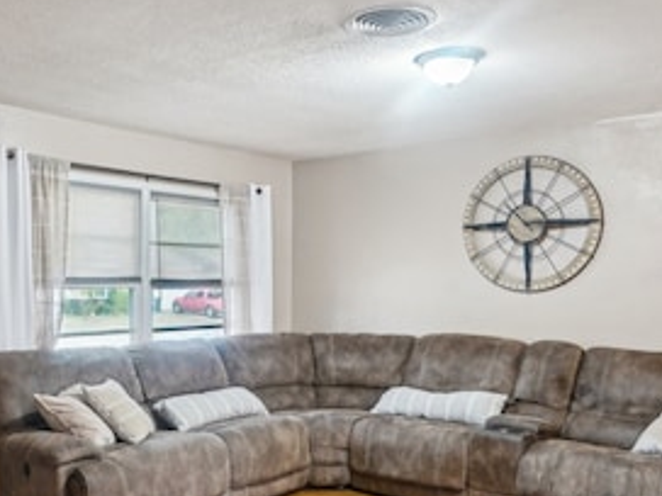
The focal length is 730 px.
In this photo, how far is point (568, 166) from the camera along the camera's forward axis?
16.3ft

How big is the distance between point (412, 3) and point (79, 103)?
6.91 ft

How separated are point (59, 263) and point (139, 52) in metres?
1.58

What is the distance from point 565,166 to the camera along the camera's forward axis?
4.98 metres

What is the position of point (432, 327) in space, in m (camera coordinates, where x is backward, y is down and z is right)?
(-5.50, 0.59, 0.70)

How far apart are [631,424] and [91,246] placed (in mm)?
3362

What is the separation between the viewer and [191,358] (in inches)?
187

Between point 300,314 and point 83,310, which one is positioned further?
point 300,314

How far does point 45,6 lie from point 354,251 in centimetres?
363

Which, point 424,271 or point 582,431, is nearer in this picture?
point 582,431

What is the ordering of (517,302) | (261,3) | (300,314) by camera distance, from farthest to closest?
(300,314)
(517,302)
(261,3)

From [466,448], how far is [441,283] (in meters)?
1.48

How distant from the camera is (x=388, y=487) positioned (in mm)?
4524

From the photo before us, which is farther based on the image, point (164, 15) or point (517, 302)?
point (517, 302)

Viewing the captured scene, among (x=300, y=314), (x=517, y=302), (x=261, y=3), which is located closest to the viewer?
(x=261, y=3)

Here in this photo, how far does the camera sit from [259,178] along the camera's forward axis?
5.88 meters

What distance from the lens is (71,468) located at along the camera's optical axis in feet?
10.9

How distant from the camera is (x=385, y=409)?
16.2 ft

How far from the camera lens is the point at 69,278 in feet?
14.5

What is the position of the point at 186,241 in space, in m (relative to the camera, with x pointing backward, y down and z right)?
(-5.28, -0.04, -1.08)

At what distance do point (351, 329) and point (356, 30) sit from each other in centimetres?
329

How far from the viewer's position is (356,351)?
5.48 metres

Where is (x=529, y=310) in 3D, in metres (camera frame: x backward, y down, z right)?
(-5.09, 0.42, 1.28)
